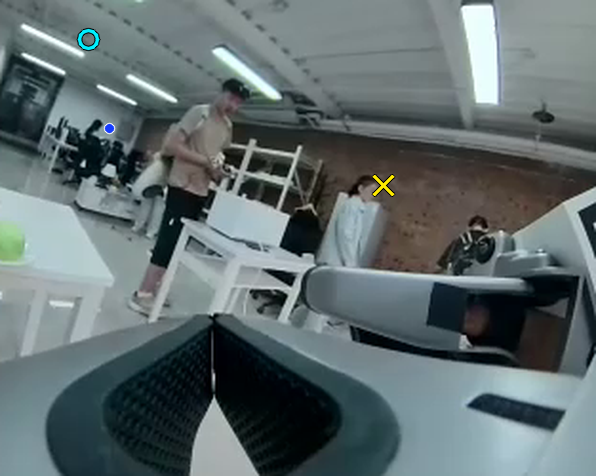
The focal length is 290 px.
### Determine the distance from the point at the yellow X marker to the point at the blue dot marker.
~17.7 ft

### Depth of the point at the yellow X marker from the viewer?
~13.1 ft

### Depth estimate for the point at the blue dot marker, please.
~15.9 ft

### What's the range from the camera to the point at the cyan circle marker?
~11.6 ft

